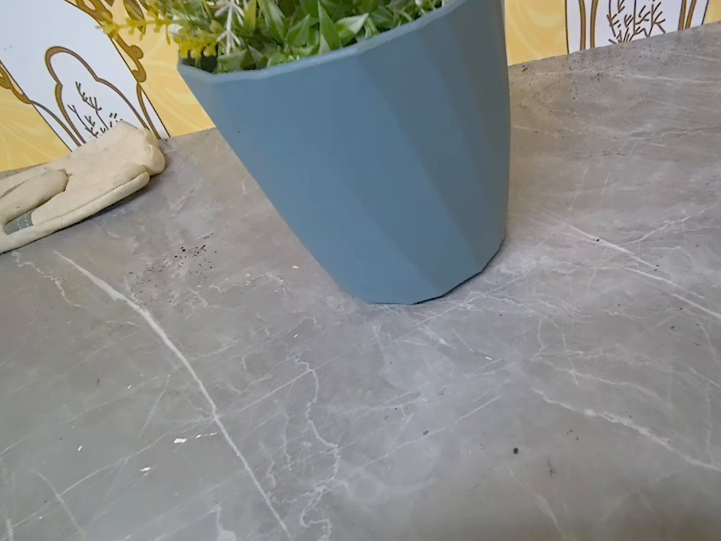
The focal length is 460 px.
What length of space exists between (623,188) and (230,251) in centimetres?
26.7

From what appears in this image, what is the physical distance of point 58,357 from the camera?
0.33m

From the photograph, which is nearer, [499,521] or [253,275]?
[499,521]

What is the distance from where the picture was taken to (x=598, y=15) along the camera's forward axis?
40.1 cm

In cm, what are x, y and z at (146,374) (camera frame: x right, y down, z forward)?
(-11.8, 5.7, 28.8)

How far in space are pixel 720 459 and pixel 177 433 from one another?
243mm

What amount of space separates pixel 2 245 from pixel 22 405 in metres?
0.22

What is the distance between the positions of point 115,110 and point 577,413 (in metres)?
0.56

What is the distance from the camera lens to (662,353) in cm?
17.4

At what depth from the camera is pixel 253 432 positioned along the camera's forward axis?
22.8cm

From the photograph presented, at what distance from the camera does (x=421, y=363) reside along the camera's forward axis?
218 millimetres

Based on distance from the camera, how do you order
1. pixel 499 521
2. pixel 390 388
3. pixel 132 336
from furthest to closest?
pixel 132 336, pixel 390 388, pixel 499 521

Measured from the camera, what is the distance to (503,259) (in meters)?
0.25

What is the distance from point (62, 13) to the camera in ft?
1.71

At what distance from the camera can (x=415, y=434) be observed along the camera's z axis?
19.3 cm

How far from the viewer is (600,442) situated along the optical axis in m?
0.16

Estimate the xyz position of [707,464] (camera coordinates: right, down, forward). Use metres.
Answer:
(0.124, 0.065, 0.138)

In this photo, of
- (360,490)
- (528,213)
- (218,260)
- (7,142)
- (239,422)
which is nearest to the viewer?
(360,490)

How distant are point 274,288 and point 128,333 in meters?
0.10

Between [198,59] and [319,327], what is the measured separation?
127mm

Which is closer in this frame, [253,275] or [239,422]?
[239,422]

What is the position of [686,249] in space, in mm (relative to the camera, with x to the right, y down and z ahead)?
(165, -11, 207)

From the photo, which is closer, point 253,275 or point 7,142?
point 253,275
